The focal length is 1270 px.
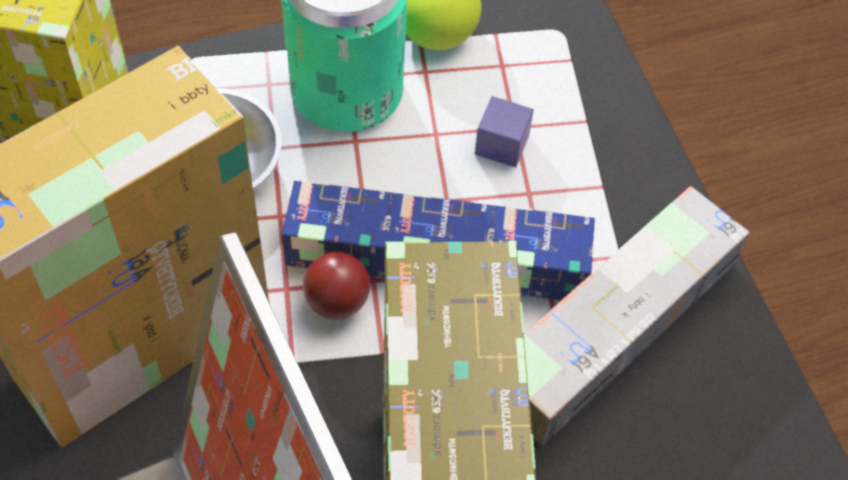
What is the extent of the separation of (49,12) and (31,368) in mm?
201

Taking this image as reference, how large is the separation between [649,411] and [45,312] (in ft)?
1.21

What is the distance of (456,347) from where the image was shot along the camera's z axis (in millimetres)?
587

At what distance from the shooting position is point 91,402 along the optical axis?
749mm

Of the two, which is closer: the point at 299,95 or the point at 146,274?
the point at 146,274

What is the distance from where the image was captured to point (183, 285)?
2.378 ft

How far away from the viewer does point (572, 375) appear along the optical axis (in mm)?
758

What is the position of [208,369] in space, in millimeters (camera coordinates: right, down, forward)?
(-111, 66, 651)

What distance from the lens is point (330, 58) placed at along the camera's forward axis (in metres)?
0.82

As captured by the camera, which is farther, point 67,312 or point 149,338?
point 149,338

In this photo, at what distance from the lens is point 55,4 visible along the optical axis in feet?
2.36

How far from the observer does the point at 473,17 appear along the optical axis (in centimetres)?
90.9

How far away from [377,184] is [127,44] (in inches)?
45.60

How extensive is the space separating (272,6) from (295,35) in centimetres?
118.1

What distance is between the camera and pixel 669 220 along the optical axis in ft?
2.69

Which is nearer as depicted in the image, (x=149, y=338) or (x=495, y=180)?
(x=149, y=338)

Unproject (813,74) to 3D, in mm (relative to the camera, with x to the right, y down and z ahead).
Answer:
(594, -252, 1937)
